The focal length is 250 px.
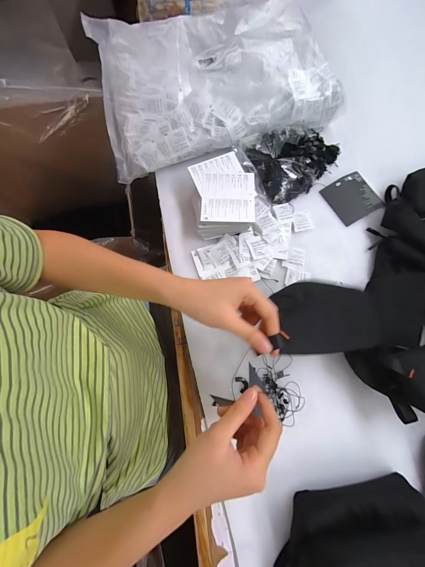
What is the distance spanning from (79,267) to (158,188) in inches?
9.88

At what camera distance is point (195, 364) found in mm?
400

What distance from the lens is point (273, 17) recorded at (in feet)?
1.768

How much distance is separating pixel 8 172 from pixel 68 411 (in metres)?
1.009

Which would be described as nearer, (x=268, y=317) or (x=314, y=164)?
(x=268, y=317)

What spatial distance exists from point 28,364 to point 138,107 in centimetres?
47.2

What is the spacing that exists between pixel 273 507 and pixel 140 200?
2.193 feet

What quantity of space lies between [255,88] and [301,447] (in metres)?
0.625

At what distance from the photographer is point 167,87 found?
45.2 centimetres

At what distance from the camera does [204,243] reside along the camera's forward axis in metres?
0.458

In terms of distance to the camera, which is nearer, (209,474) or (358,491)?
(209,474)

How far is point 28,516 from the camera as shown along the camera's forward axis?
0.197m

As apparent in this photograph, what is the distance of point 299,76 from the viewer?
48.0 cm

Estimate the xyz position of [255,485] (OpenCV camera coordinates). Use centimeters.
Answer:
(3.7, 17.6, 21.8)

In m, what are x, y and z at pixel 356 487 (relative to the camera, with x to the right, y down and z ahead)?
(0.196, 0.277, 0.339)

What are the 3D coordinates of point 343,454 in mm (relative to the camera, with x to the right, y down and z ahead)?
(194, 252, 367)

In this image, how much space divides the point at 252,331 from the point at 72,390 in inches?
8.26

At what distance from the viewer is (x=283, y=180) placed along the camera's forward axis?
0.468 m

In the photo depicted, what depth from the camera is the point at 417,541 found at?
29.5 centimetres

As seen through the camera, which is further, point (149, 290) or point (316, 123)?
point (316, 123)

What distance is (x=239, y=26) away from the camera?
1.709 feet

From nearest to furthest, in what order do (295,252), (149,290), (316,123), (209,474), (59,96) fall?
(209,474)
(149,290)
(295,252)
(316,123)
(59,96)

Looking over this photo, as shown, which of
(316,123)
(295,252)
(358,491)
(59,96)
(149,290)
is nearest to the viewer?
(149,290)
